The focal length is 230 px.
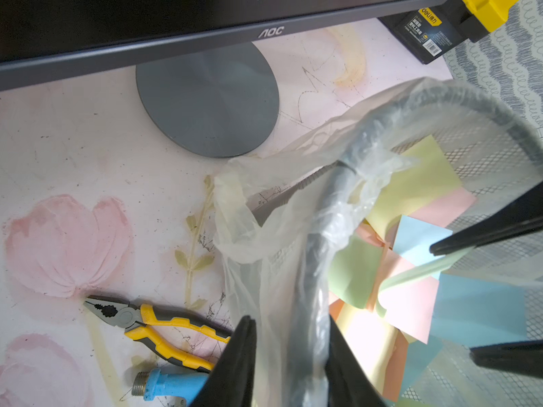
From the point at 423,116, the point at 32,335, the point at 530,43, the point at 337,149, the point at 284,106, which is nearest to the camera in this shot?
the point at 337,149

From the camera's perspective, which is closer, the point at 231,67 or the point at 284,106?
the point at 231,67

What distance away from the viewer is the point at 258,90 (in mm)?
355

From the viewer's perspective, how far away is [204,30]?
15.0cm

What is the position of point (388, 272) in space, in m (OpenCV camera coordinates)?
(0.091, 0.050, 0.172)

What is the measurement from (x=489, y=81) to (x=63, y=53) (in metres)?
0.883

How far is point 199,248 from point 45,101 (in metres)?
0.234

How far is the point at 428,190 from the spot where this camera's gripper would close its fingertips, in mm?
154

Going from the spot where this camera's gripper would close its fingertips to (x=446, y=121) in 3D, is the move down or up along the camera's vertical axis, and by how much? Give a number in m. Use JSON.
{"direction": "up", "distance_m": 0.094}

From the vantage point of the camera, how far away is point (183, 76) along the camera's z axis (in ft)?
1.042

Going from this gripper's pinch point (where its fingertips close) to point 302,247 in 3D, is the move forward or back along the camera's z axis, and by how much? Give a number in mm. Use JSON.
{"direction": "back", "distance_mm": 19}

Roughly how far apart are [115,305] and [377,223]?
0.283m

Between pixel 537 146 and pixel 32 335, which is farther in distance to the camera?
pixel 32 335

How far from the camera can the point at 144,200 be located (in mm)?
297

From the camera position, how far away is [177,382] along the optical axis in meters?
0.266

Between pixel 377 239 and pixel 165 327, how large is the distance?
10.32 inches

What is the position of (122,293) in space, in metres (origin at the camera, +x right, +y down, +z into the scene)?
(-0.172, 0.097, 0.278)

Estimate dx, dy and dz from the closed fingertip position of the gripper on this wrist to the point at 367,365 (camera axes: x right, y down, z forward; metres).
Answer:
(0.081, 0.089, 0.109)

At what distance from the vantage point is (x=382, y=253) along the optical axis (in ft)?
0.574

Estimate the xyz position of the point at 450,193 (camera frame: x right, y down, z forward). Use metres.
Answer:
(0.144, -0.008, 0.174)

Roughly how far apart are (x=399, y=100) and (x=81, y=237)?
330 mm

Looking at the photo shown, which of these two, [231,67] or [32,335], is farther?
[231,67]

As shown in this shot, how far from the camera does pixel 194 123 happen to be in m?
0.319

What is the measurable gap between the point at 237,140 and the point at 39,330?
0.964ft

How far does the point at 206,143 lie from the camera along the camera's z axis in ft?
1.056

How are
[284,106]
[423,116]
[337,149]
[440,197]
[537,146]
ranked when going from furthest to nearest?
[284,106] > [440,197] > [537,146] > [423,116] > [337,149]

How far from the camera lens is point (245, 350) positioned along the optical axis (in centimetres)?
7.8
